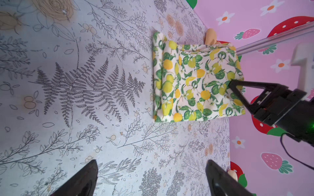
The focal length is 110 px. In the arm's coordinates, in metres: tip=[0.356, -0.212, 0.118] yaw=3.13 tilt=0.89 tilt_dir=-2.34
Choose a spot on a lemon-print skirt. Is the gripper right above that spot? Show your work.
Lemon-print skirt: pixel (195, 81)
Spot straight below the gripper: (107, 144)
Offset right in the image ≈ 0.181 m
Offset up in the image ≈ 0.119 m
Image right, in the arm's axes = (cos(yaw), sin(yaw)) = (cos(3.13), sin(3.13)) = (-1.000, 0.012)
Image up, in the arm's axes = (-sin(yaw), cos(yaw)) = (-0.012, -1.000)
Move = offset right · image right + offset up · image up = 0.181 · (-1.000, 0.012) + 0.119 · (-0.012, -1.000) = (-0.182, -0.117) m
Target = tip + move = (0.356, -0.212) + (-0.182, -0.117) = (0.174, -0.329) m
Length of the move = √((-0.182)² + (-0.117)²) = 0.216 m
Lined up (within 0.02 m)? 0.216 ≥ 0.02, so no
